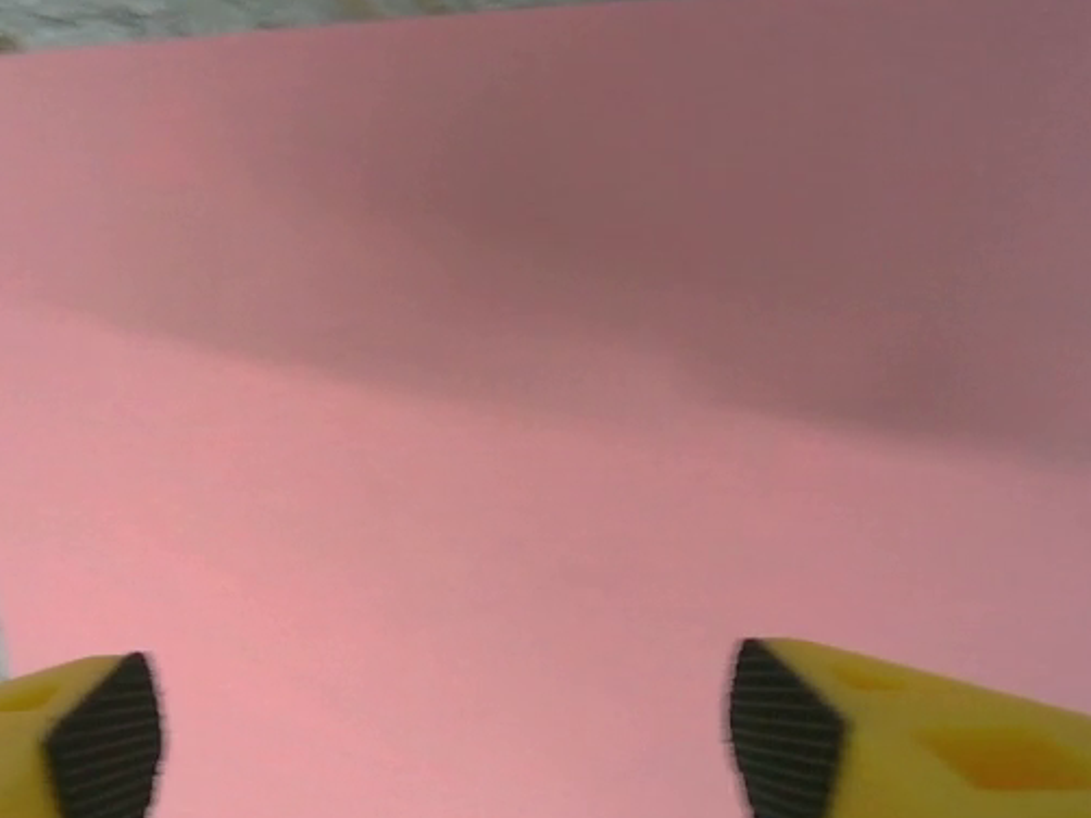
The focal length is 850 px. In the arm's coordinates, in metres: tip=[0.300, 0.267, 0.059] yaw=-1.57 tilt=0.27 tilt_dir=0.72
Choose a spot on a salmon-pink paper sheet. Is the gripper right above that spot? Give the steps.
Salmon-pink paper sheet: at (422, 379)
Spot straight below the gripper: (489, 520)
Gap right in the picture: about -0.010 m
Gap up in the picture: about 0.023 m
Picture right, in the arm's axes = (cos(yaw), sin(yaw)) = (cos(-1.57), sin(-1.57)) = (0.001, -1.000)
Picture up, in the arm's axes = (-sin(yaw), cos(yaw)) = (1.000, 0.001)
Move = gap right * picture right + gap up * picture up = -0.010 * (0.001, -1.000) + 0.023 * (1.000, 0.001) = (0.023, 0.010) m
New position = tip + move = (0.300, 0.267) + (0.023, 0.010) = (0.323, 0.277) m
Distance to move = sqrt(0.023^2 + 0.010^2) = 0.025 m
Lined up (within 0.02 m)? 0.025 >= 0.02, so no
